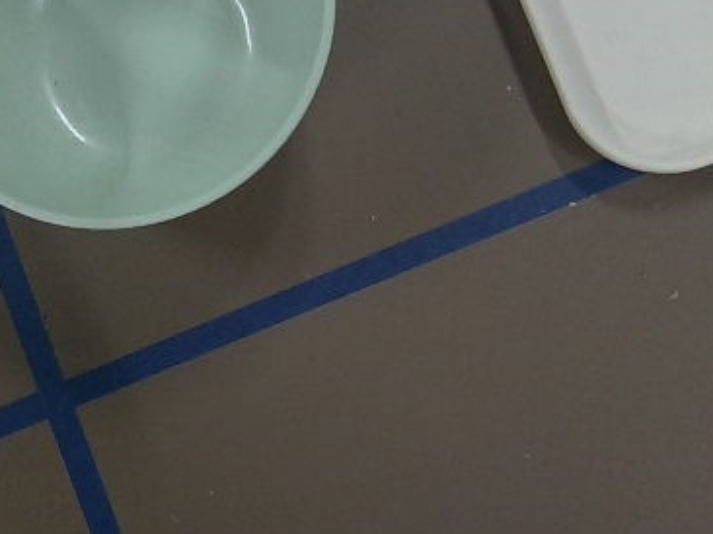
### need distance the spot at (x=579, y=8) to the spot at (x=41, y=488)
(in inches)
9.8 in

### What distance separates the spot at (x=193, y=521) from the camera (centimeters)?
30.7 cm

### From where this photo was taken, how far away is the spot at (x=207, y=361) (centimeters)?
31.0 cm

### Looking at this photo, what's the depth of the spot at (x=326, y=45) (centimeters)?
25.9 cm

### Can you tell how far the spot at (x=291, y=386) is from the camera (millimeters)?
310 mm

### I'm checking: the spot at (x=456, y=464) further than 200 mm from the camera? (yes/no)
yes

